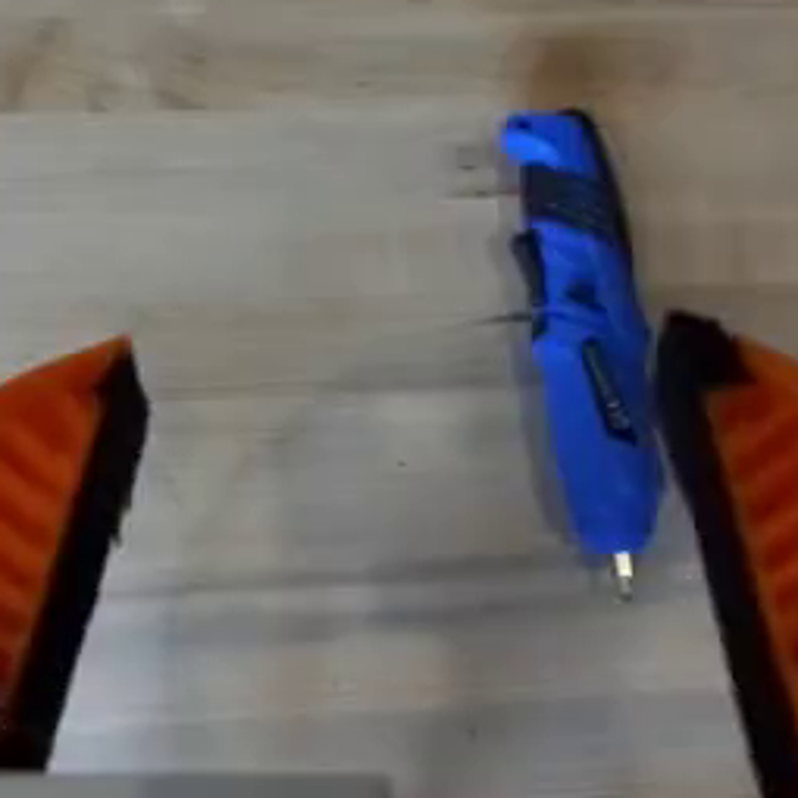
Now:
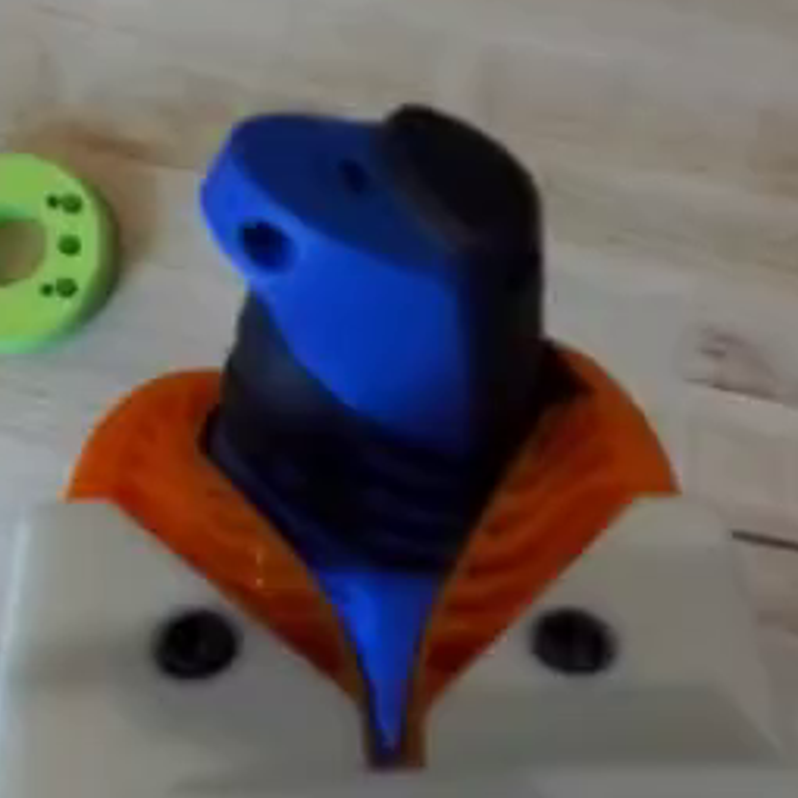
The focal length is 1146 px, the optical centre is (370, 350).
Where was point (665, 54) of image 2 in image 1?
out of view
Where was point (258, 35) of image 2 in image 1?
out of view
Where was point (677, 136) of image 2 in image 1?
out of view
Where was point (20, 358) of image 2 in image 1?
out of view
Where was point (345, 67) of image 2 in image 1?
out of view
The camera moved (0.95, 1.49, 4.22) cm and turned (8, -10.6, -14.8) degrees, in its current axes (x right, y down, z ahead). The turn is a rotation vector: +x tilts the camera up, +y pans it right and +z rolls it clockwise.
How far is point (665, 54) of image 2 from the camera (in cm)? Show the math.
Match in image 1: out of view, so can't triangulate
Depth ~ 56.6 cm
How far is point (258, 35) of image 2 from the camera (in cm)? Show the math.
Match in image 1: out of view, so can't triangulate
Depth ~ 57.6 cm
